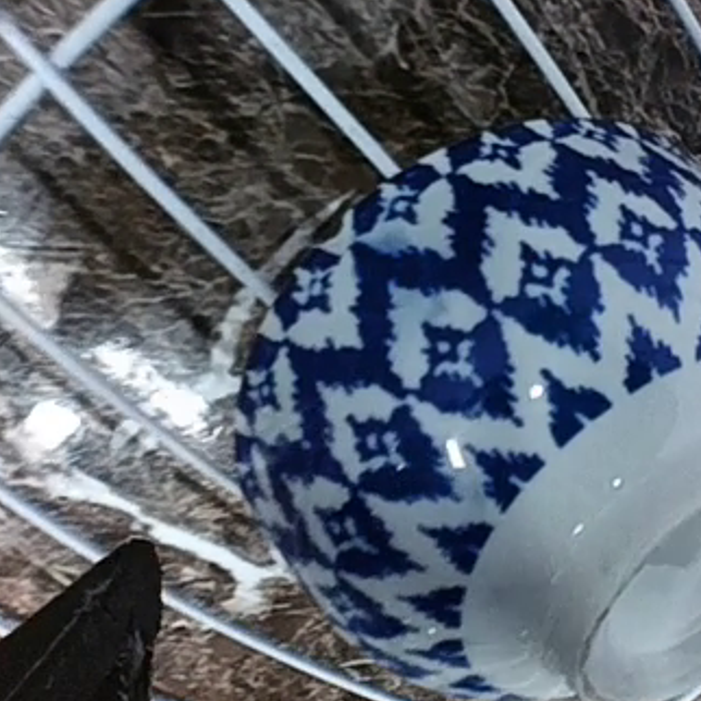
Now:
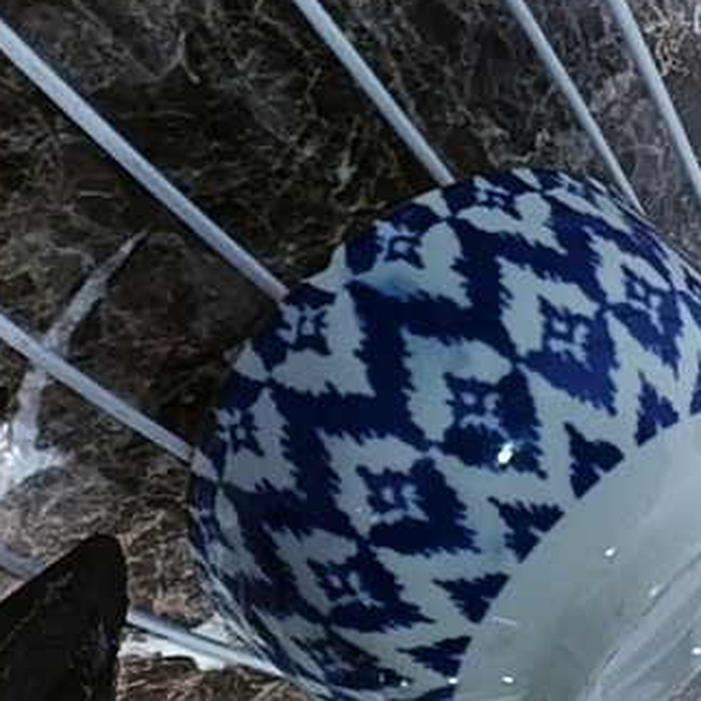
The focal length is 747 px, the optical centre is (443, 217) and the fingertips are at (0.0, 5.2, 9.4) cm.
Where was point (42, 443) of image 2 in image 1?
[237, 369]
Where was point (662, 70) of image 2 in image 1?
out of view
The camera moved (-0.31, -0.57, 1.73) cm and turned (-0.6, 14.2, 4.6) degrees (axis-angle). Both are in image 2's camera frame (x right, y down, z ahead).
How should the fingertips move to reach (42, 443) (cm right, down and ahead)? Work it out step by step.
In image 1: (237, 369)
Lens distortion: too large to triangulate
Estimated depth ≈ 11.5 cm
Right of the camera ≈ -7.1 cm
Down from the camera ≈ 4.0 cm
From the fingertips = (right, down, depth) - fingertips = (-7.1, 4.0, 11.5) - (0.0, 5.2, 9.4) = (-7.1, -1.2, 2.1) cm
Would closing now pinch that exact spot? no
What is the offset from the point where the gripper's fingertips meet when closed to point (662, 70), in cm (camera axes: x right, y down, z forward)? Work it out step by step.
In image 1: out of view, so can't triangulate
Estimated depth ≈ 18.3 cm
Right of the camera ≈ 5.6 cm
Down from the camera ≈ -3.7 cm
From the fingertips = (right, down, depth) - fingertips = (5.6, -3.7, 18.3) - (0.0, 5.2, 9.4) = (5.6, -8.9, 8.9) cm
Would closing now pinch that exact spot? no
